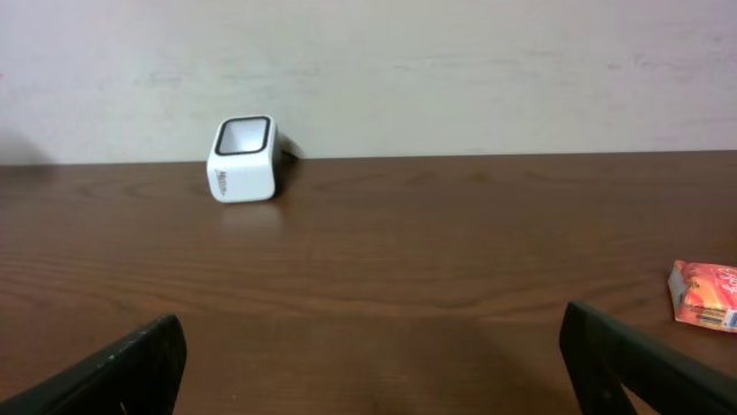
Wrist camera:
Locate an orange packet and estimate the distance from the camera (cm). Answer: x=704, y=295, 28.3 centimetres
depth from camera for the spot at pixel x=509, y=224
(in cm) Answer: Roughly 43.2 centimetres.
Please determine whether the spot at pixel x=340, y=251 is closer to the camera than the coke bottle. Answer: I don't see the coke bottle anywhere in the frame.
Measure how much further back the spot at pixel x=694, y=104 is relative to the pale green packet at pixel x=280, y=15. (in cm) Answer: I don't see any pale green packet in this image.
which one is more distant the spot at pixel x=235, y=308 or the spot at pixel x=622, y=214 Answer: It would be the spot at pixel x=622, y=214.
